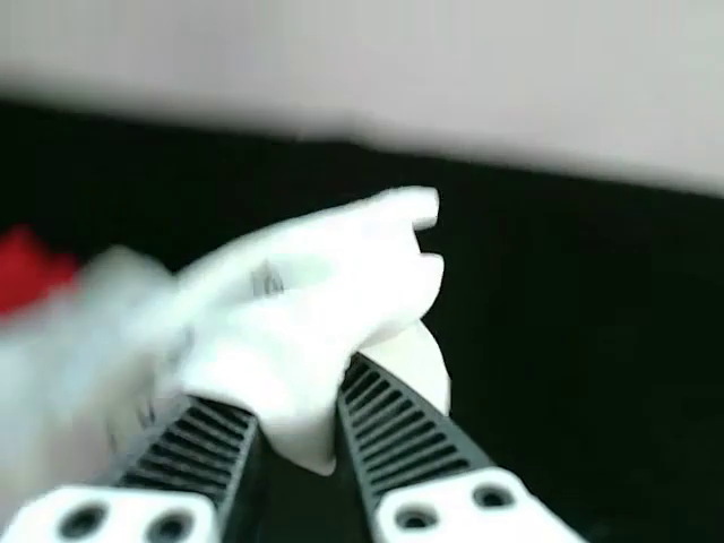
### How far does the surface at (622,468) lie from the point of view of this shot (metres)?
0.323 m

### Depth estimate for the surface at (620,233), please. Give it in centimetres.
43.4 cm

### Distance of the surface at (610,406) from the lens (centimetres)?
35.1 cm

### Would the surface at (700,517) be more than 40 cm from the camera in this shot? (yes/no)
No

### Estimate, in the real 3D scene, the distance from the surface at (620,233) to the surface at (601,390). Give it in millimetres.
146 mm

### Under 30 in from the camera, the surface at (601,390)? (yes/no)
Yes

